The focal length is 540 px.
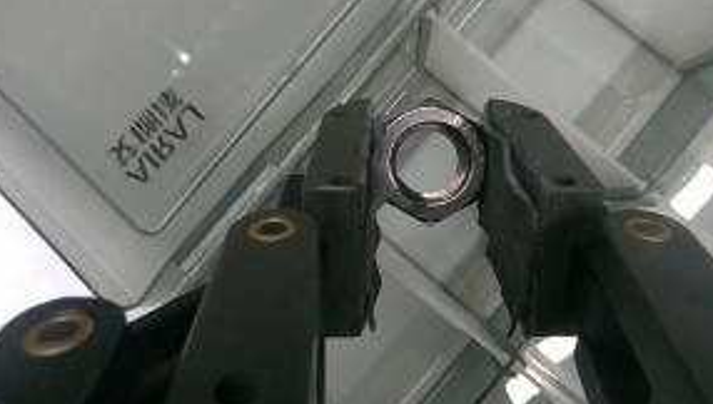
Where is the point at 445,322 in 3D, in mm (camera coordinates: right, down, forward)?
(25, 34, 155)

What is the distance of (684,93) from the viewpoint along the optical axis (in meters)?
0.151

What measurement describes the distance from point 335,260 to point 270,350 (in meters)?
0.027

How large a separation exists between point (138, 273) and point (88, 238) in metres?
0.018

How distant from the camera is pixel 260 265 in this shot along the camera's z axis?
0.227ft

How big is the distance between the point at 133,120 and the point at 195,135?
19 mm

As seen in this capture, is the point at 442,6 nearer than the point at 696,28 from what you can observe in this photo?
No

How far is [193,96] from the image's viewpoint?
159mm

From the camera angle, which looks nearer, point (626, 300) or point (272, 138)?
point (626, 300)

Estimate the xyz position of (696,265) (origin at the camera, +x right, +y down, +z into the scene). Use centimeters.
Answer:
(4.3, 0.8, 6.6)

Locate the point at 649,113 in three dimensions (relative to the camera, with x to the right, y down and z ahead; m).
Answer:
(0.086, -0.026, 0.152)

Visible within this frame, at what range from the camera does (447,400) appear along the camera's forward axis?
0.506 ft

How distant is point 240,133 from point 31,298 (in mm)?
76

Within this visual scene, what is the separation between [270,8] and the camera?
0.159m

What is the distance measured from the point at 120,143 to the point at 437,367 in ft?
0.365

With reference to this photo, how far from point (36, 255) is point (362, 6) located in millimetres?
119

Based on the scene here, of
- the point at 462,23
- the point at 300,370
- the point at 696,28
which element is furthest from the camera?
the point at 462,23

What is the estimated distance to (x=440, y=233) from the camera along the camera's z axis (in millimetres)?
154

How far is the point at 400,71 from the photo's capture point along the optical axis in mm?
157

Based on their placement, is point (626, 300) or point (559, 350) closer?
point (626, 300)

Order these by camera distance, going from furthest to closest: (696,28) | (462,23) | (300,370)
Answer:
(462,23), (696,28), (300,370)

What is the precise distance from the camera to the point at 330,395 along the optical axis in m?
0.156

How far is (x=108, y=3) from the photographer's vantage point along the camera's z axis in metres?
0.163
